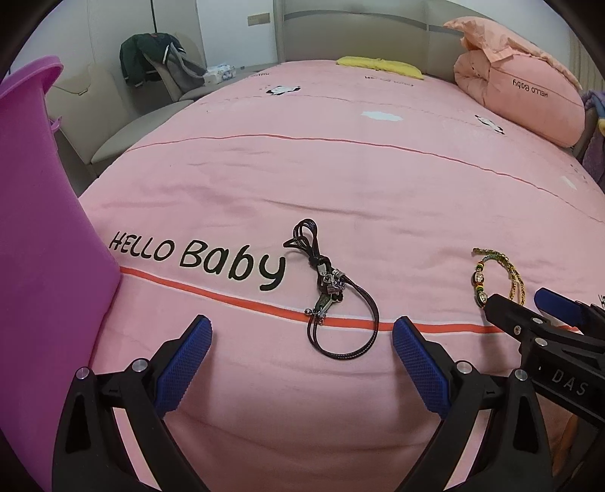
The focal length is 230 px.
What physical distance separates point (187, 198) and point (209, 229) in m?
0.062

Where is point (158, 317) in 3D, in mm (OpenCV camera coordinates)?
(-96, 43, 128)

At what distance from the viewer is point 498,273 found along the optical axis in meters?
0.136

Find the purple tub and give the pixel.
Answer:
[34,234]

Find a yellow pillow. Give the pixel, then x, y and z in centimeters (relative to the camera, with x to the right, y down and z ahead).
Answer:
[378, 66], at (38.9, -96.5, 86.4)

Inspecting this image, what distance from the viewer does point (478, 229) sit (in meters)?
0.167

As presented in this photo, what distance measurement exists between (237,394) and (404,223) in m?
0.166

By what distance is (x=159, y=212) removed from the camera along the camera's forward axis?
0.199m

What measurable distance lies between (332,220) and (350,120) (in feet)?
0.821

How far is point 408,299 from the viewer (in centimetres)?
13.0

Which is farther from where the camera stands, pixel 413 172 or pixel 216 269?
pixel 413 172

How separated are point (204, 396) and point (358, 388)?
8.1cm

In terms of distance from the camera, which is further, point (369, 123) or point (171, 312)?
point (369, 123)

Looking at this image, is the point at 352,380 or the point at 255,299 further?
the point at 255,299

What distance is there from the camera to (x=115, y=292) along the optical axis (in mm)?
142

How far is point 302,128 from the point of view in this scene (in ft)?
0.992

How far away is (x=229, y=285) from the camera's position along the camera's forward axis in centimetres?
14.2

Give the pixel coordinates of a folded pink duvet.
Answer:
(522, 98)

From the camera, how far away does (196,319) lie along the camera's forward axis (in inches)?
4.16

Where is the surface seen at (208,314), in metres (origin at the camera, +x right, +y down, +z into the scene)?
(-0.058, 0.037, 0.130)
